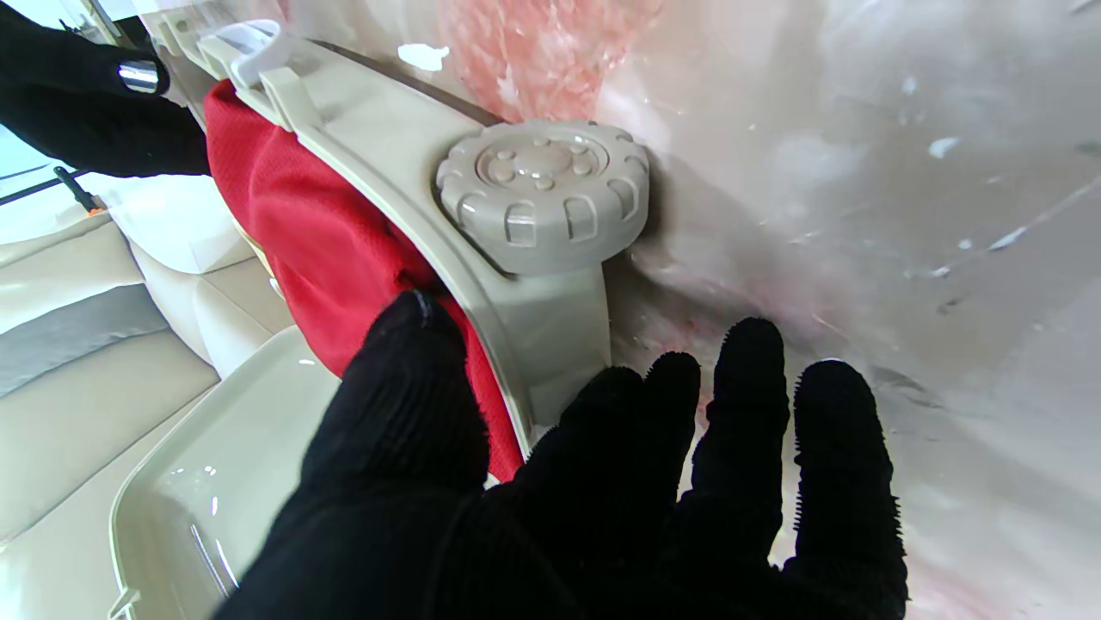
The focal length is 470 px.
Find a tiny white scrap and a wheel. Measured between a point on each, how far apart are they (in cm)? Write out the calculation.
Tiny white scrap: pixel (421, 57), depth ~ 19.1 cm
Wheel: pixel (542, 194), depth ~ 11.0 cm
Difference in the image plane ~ 9.3 cm
Depth difference = 19.1 - 11.0 = 8.1 cm
Total distance = sqrt(difference in the image plane**2 + depth difference**2) = sqrt(9.3**2 + 8.1**2) = 12.3 cm
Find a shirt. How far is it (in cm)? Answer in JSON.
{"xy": [318, 232], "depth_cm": 15.8}
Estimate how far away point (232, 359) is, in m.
0.54
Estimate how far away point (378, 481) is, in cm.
6.1
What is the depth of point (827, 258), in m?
0.12
